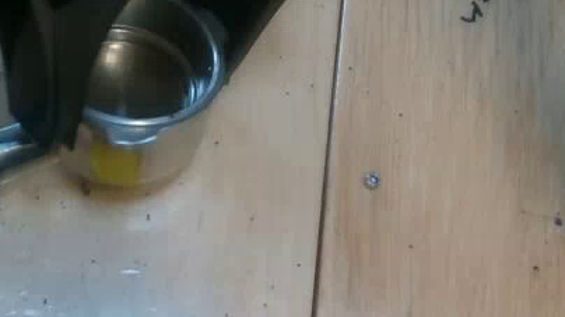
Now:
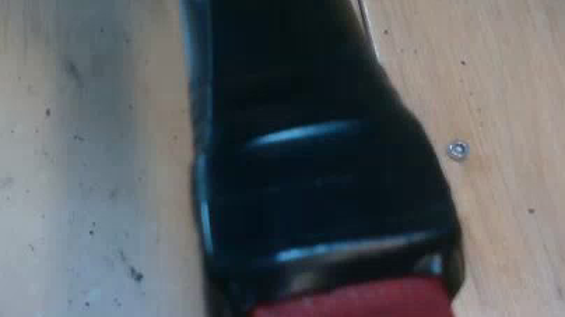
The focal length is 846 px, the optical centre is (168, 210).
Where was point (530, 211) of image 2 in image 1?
[410, 246]
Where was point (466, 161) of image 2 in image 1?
[376, 191]
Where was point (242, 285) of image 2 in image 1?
moved
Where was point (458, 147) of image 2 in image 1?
[373, 178]
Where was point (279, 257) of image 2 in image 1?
moved
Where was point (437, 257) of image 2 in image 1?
moved
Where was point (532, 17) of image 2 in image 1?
[466, 99]
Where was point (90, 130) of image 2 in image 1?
hidden
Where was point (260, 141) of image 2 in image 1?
moved
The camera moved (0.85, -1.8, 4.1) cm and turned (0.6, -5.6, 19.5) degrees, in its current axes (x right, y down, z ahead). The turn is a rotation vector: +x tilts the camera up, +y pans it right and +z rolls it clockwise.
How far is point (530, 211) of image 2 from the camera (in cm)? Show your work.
Match in image 1: (410, 246)
Lens distortion: small
Without the rotation = (410, 246) rotated by (-0.6, 5.6, -19.5) degrees = (500, 156)
Disparity in y = 156 - 211 = -55 px
Pixels from centre = 156 - 210 = -54 px
Depth = (focal length × move down - pixels from centre × move ahead) / disparity = (846 × (-1.8) - (-54) × 4.1) / (-55) = (-1522.8 - (-221.4)) / (-55) = -1301.4 / (-55) = 23.7 cm
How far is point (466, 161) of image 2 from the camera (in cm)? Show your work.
Match in image 1: (376, 191)
Lens distortion: small
Without the rotation = (376, 191) rotated by (-0.6, 5.6, -19.5) degrees = (447, 115)
Disparity in y = 115 - 161 = -46 px
Pixels from centre = 115 - 210 = -95 px
Depth = (focal length × move down - pixels from centre × move ahead) / disparity = (846 × (-1.8) - (-95) × 4.1) / (-46) = (-1522.8 - (-389.5)) / (-46) = -1133.3 / (-46) = 24.6 cm
